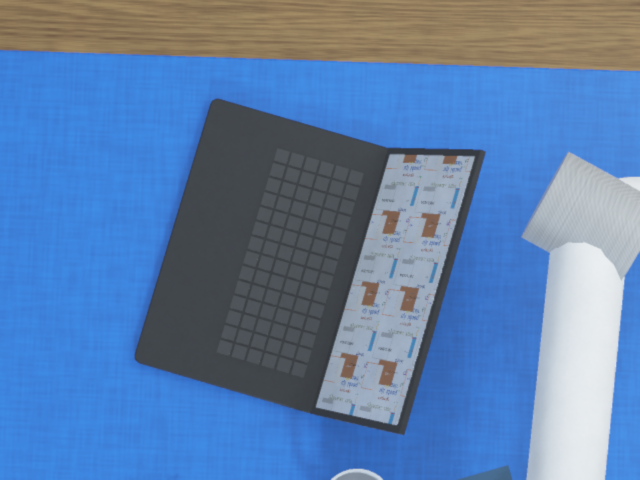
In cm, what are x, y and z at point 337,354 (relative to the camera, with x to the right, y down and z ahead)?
(2.1, 13.9, 282.7)

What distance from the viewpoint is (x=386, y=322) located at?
2753mm

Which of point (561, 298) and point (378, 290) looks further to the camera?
point (378, 290)

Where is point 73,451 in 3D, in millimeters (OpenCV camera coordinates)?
(-301, 259, 2845)

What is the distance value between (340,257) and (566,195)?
42.9cm

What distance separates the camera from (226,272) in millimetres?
2858

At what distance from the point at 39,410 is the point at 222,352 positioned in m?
0.235

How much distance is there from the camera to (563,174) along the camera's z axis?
251.9 centimetres

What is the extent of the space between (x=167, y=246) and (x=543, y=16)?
105.0 centimetres

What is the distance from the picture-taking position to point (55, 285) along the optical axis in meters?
2.868

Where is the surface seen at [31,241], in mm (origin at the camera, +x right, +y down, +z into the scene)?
(-356, 2, 2874)

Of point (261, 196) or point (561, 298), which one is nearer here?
point (561, 298)

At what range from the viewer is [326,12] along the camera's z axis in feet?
12.091

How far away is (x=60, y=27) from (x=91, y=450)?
3.389 ft

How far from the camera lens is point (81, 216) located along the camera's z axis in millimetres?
2877

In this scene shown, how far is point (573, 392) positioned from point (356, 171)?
511mm

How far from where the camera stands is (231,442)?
112.10 inches

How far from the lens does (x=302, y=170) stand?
2873mm

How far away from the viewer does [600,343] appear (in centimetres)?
250.1

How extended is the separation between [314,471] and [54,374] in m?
0.340
